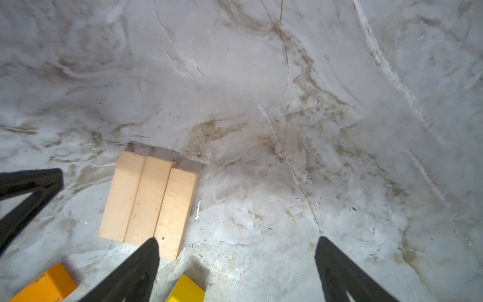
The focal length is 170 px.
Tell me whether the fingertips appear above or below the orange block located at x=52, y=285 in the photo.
above

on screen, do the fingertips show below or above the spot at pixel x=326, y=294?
above

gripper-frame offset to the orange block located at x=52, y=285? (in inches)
6.5 inches left, 3.2 inches down, 1.0 inches forward

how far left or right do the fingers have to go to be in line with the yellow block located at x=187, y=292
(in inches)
1.7 inches left

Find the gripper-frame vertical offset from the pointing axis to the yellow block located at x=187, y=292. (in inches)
3.3 inches down

